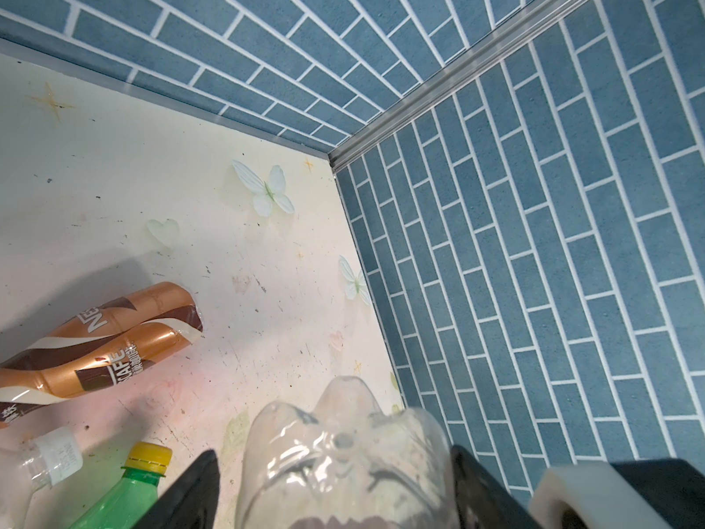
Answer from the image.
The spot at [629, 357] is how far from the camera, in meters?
Approximately 0.485 m
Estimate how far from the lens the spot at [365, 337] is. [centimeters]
Approximately 57.1 cm
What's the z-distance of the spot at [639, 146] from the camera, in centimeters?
Approximately 47.2 cm
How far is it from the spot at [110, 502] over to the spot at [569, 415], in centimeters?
Approximately 65.3 cm
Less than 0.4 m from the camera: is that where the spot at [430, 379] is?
No
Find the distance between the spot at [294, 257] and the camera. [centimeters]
Approximately 47.7 cm
